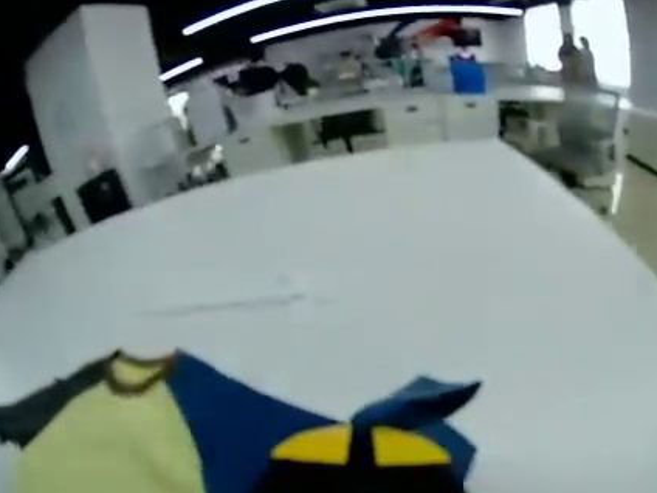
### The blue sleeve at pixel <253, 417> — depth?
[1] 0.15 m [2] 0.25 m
2

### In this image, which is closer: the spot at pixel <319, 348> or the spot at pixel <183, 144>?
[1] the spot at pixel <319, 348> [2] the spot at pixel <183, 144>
1

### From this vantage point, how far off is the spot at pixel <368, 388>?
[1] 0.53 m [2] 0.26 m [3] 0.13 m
2

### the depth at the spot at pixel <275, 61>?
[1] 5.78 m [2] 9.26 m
1

